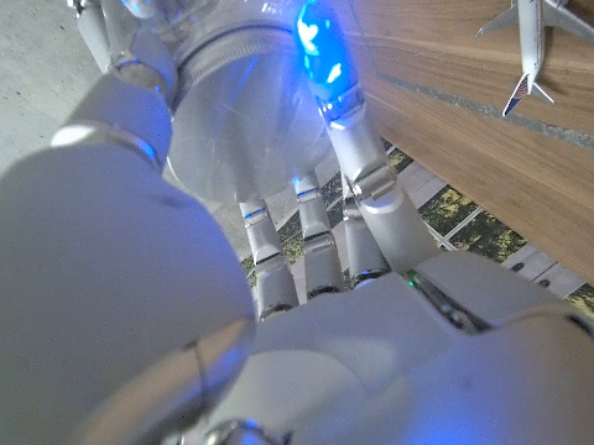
Q1. Find the distance between the toy airplane at (537, 30) and the camera.
A1. around 241 mm

Q2. How far is the point at (31, 19) from the toy airplane at (537, 30)?
A2. around 935 mm

Q3. Depth reading at the point at (551, 58)?
A3. around 261 mm

Q4. How much larger is the depth of the point at (432, 121) than that of the point at (514, 126)?
A4. around 194 mm

Q5. From this vantage point, how far off is the point at (31, 19)?
A5. around 657 mm

Q6. What depth does the camera see the point at (370, 46) at?
A6. around 606 mm

Q7. From the camera, how far is the point at (50, 99)?
A7. around 731 mm

